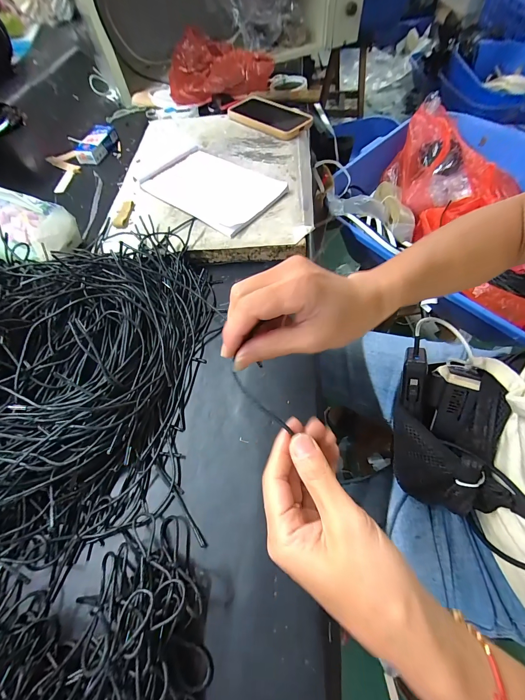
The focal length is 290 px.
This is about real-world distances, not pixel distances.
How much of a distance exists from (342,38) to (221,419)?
3.414ft

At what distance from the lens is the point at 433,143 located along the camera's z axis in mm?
687

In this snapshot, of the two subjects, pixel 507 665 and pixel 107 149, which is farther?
pixel 107 149

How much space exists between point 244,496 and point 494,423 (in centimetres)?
25.2

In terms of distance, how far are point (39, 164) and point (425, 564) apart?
0.917 m

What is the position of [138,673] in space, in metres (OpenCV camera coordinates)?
(-0.077, 0.201, 0.179)

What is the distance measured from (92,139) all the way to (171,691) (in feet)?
2.673

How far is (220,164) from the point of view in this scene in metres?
0.483

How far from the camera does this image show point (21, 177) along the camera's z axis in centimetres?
57.7

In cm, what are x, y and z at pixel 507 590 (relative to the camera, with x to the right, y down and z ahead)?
(24.1, 23.7, 28.4)

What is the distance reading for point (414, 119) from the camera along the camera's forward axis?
68.3cm

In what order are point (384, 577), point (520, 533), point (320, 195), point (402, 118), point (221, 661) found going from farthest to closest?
point (402, 118), point (320, 195), point (520, 533), point (221, 661), point (384, 577)

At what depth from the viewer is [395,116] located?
179.7 cm

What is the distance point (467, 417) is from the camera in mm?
315

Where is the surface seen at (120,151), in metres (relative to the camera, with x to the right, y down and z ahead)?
(-0.297, -0.415, 0.604)

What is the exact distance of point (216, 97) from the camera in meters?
0.637

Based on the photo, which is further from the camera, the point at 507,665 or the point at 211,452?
the point at 211,452

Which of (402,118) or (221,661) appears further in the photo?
(402,118)

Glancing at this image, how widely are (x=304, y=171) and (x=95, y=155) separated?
42.7cm

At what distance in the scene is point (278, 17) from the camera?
2.389 feet

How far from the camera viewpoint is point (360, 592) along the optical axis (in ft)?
0.460

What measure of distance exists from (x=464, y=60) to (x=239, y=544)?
235.6 centimetres

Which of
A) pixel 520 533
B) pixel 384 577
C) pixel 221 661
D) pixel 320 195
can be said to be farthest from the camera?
pixel 320 195
